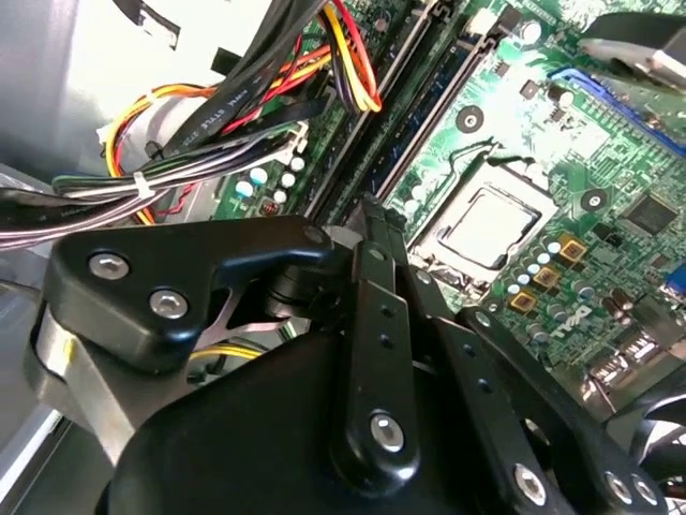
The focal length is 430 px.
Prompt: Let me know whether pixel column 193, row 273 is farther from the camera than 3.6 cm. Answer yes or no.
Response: Yes.

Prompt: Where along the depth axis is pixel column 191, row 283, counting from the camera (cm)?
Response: 7.8 cm.

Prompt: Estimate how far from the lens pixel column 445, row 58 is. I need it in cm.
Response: 16.4 cm.

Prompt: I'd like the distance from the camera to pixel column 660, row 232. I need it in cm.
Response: 20.9 cm.

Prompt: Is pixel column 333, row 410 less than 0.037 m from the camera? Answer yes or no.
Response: No.

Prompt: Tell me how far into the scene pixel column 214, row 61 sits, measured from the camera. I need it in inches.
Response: 5.2 in.

